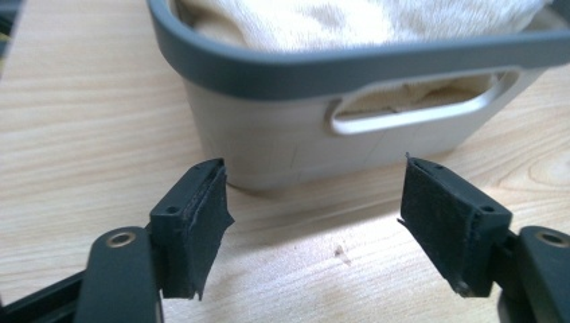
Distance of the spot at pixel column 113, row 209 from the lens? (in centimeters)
Around 14.3 centimeters.
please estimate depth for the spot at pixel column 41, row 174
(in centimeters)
Maybe 14.8 centimeters.
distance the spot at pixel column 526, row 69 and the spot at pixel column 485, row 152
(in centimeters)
~9.1 centimeters
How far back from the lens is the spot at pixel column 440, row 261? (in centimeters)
Somewhere near 8.2 centimeters.
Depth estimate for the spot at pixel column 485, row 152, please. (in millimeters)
Maybe 193 millimeters.
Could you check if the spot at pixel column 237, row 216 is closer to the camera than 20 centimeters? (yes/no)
Yes.
